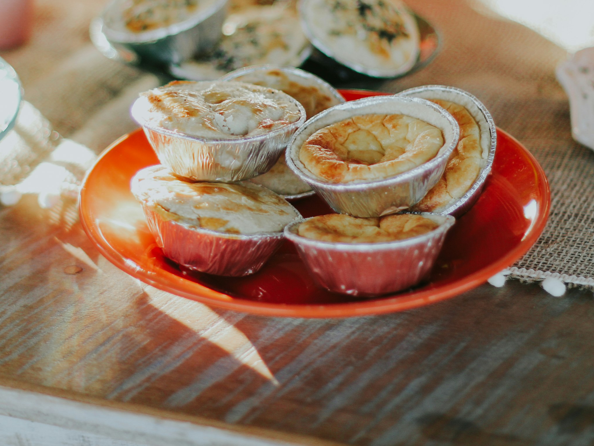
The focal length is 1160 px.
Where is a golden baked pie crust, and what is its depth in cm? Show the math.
Pixel: (369, 147)
Endpoints: (299, 157), (442, 137)
Size in the image = sqrt((442 - 299)**2 + (157 - 137)**2) = 144 px
Real size ~ 6.6 cm
Distance = focal length * real size / size in the image = 1160 * 6.6 / 144 = 53.2 cm
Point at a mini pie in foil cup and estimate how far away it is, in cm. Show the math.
Pixel: (214, 151)
Endpoints: (151, 145), (281, 154)
Size in the image = sqrt((281 - 151)**2 + (154 - 145)**2) = 130 px
Real size ~ 5.9 cm
Distance = focal length * real size / size in the image = 1160 * 5.9 / 130 = 52.6 cm
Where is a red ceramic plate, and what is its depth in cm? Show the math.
Pixel: (285, 269)
Endpoints: (95, 241), (543, 228)
Size in the image = sqrt((543 - 95)**2 + (241 - 228)**2) = 448 px
Real size ~ 20.2 cm
Distance = focal length * real size / size in the image = 1160 * 20.2 / 448 = 52.3 cm
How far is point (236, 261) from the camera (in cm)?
51.0
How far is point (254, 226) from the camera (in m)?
0.51
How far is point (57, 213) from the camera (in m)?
0.61
